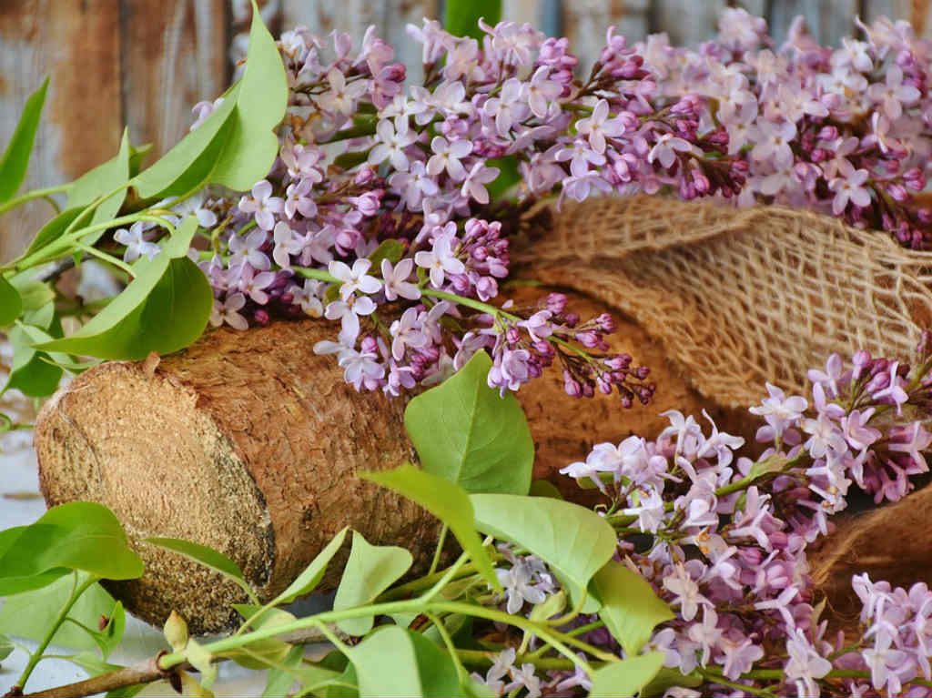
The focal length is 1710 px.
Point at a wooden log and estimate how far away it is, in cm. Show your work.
Location: (278, 458)
Endpoints: (40, 480), (702, 401)
Size in the image = sqrt((702 - 40)**2 + (480 - 401)**2) = 667 px
Real size ~ 25.7 cm
Depth = focal length * real size / size in the image = 1710 * 25.7 / 667 = 65.9 cm
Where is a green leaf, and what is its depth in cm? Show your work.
Location: (149, 308)
Endpoints: (43, 349), (201, 271)
Size in the image = sqrt((201 - 43)**2 + (349 - 271)**2) = 176 px
Real size ~ 6.4 cm
Depth = focal length * real size / size in the image = 1710 * 6.4 / 176 = 62.2 cm
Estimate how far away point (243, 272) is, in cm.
68.0
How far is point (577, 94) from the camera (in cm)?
70.1
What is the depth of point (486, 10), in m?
0.83
